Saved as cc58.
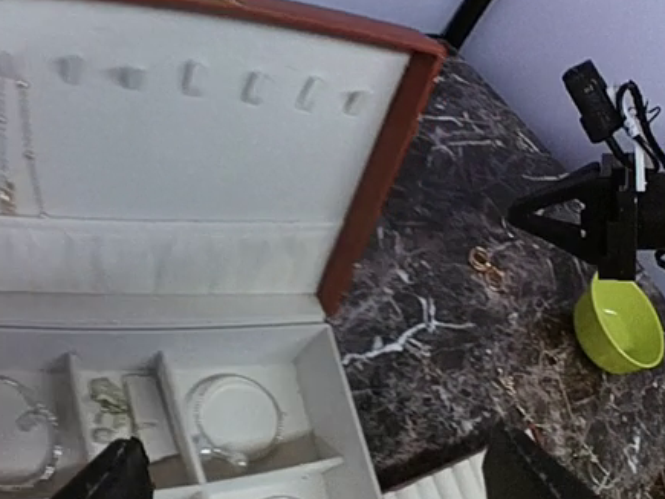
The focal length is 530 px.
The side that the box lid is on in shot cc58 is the left.
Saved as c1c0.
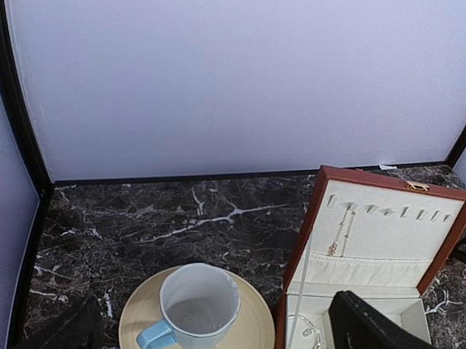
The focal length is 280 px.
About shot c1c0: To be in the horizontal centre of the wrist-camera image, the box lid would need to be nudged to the left.
